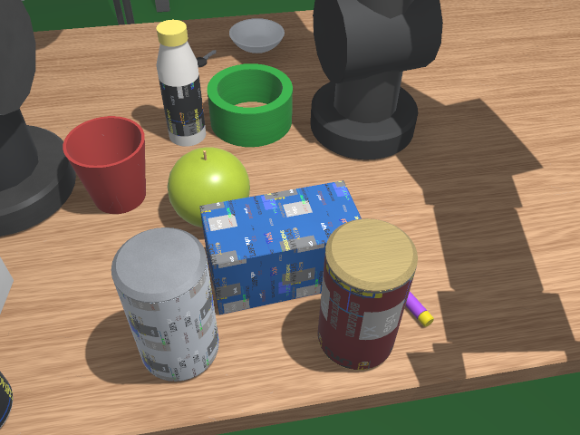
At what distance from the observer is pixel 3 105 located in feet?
1.606

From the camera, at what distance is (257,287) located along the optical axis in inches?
19.51

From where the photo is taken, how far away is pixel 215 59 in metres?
0.789

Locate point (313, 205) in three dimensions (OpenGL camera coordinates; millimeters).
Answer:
(20, 11, -502)

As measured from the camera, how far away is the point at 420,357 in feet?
1.595

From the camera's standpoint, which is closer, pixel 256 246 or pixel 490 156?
pixel 256 246

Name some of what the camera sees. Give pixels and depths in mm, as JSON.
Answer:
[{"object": "box", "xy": [272, 244], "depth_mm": 472}, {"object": "bowl", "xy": [256, 34], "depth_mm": 824}, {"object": "can", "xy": [364, 292], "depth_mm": 391}, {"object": "bottle", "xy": [179, 84], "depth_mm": 603}]

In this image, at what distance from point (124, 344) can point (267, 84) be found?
361 mm

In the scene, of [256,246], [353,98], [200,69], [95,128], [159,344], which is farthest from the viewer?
[200,69]

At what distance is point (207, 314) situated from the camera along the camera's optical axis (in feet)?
1.405

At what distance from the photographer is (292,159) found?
25.67 inches

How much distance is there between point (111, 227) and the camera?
58.0 cm

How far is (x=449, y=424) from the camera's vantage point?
1.401m

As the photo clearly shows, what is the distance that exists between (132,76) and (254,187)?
267 mm

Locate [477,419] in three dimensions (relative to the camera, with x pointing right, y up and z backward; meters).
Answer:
(0.461, -0.497, -1.411)

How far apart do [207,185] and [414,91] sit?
0.348m

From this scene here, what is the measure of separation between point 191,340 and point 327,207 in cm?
16.3

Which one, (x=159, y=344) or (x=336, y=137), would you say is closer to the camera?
(x=159, y=344)
